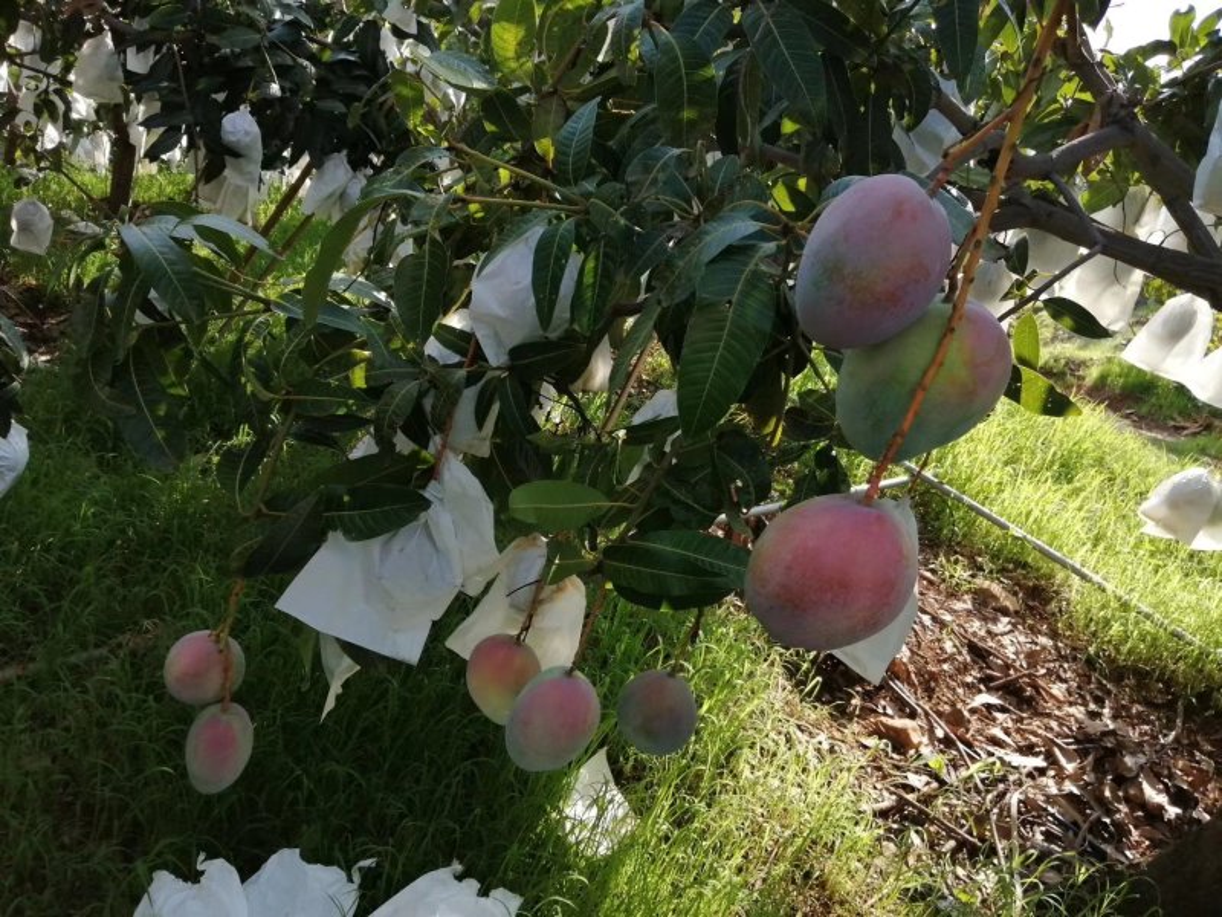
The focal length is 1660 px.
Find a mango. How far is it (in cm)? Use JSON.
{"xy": [871, 263], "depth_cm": 95.5}
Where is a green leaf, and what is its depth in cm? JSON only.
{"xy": [724, 341], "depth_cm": 113.3}
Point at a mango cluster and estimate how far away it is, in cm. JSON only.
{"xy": [877, 387], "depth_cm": 98.1}
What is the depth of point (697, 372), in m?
1.137
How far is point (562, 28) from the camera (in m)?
1.496
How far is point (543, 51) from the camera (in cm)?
152.2
